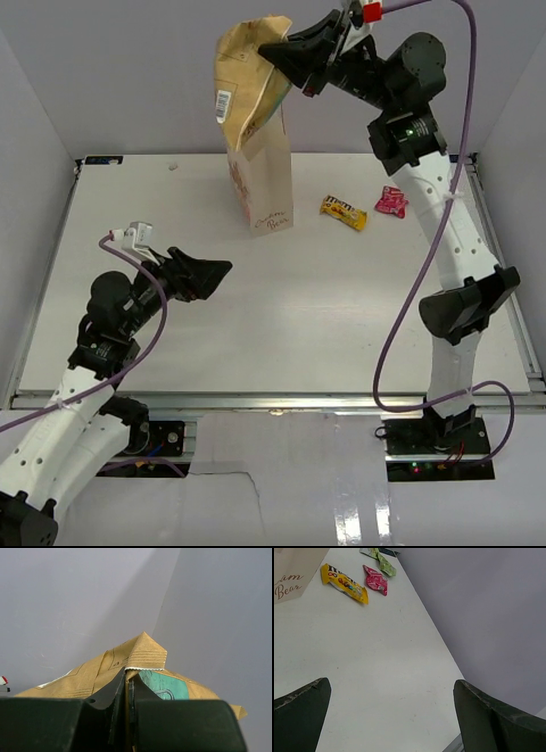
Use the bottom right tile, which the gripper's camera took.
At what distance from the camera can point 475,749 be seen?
0.352ft

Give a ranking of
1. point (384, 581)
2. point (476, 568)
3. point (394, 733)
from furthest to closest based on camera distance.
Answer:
point (476, 568)
point (384, 581)
point (394, 733)

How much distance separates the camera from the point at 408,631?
695 millimetres

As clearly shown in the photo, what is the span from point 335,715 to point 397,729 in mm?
147

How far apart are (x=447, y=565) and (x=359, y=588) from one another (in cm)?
40.7

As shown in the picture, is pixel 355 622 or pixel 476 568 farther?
pixel 476 568

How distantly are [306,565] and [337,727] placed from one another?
11.35 inches

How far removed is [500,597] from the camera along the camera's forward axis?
77.0 cm

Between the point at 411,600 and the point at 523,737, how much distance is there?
77.5 cm

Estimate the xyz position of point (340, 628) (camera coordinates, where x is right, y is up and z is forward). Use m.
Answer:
(-0.155, 0.048, 0.500)

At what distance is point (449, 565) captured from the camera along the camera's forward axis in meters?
0.855

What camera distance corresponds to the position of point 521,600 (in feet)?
2.419

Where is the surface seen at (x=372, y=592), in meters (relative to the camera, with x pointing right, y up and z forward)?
(-0.109, 0.167, 0.661)

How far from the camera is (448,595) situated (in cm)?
86.7

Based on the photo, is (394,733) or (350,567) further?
(350,567)

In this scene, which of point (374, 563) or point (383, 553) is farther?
point (383, 553)

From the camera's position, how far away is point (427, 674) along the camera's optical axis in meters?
0.659

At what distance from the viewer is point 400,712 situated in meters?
0.505

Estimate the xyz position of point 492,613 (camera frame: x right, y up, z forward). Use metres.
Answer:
(0.281, 0.124, 0.788)

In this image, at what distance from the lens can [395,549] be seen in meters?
0.926

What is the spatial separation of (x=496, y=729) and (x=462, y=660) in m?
0.795

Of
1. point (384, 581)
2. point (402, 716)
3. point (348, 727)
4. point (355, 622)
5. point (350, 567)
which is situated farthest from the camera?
point (384, 581)
